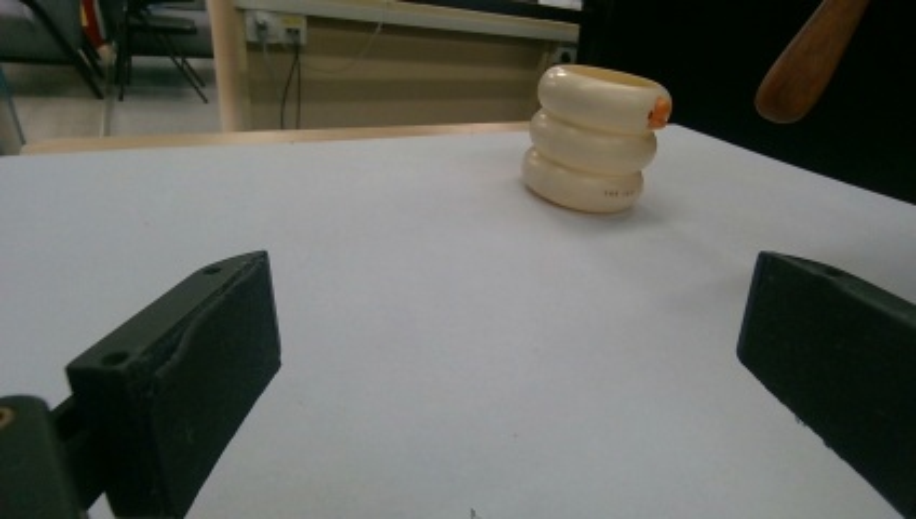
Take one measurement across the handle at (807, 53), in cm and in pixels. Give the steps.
Actual size ≈ 2.7 cm
Edges: (791, 42), (832, 69)
Size in pixels = √((832 − 791)² + (69 − 42)²) = 49 px
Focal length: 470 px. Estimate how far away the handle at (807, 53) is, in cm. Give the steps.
Depth = focal length × actual size ÷ size in pixels = 470 × 2.7 ÷ 49 = 25.9 cm
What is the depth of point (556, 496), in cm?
16.2
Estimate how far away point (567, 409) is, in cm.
19.7
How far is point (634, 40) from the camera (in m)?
1.304
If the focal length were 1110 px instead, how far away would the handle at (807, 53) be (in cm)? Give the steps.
Depth = focal length × actual size ÷ size in pixels = 1110 × 2.7 ÷ 49 = 61.2 cm
